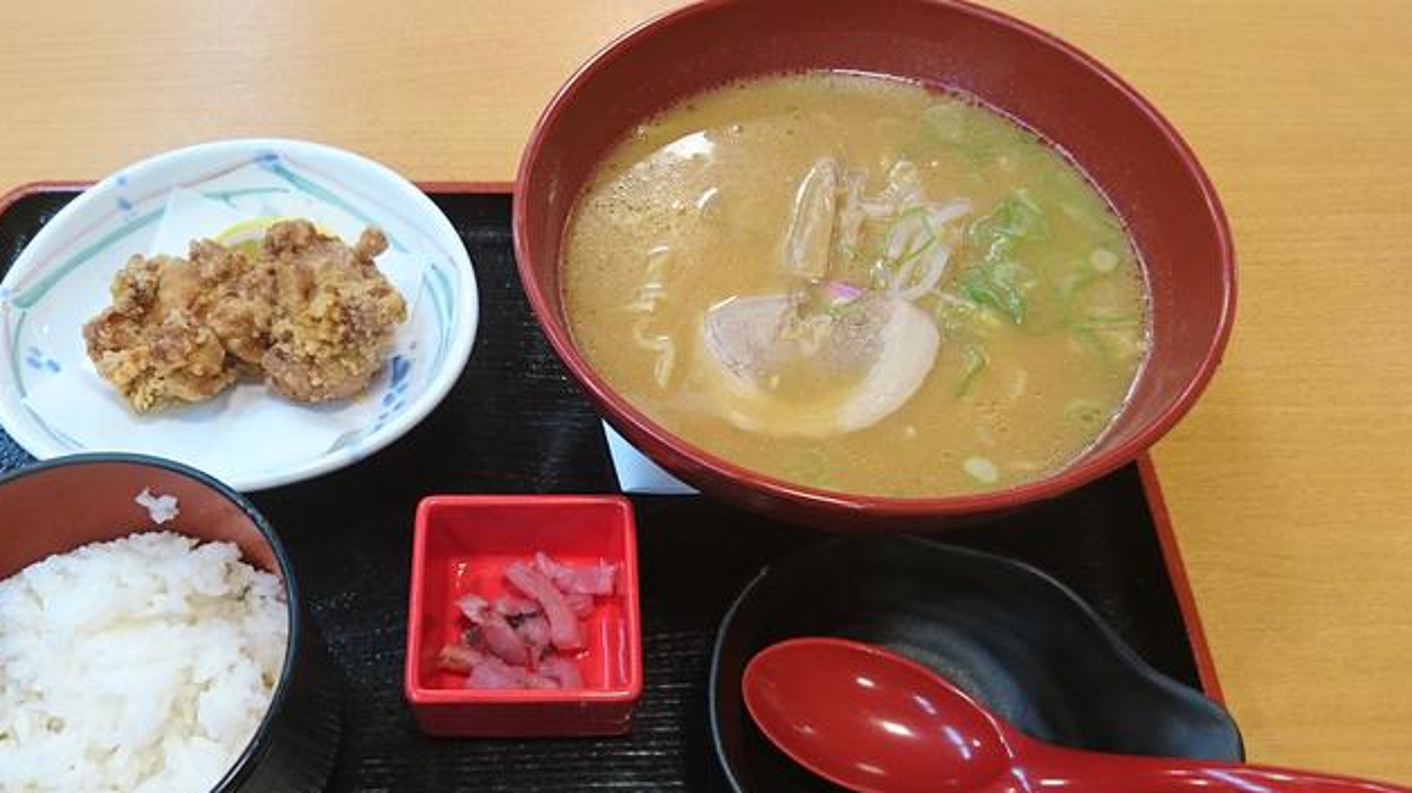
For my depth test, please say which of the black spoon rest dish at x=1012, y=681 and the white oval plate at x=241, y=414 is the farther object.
the white oval plate
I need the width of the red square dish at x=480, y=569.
about 6.4 cm
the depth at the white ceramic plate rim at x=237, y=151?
about 44.6 cm
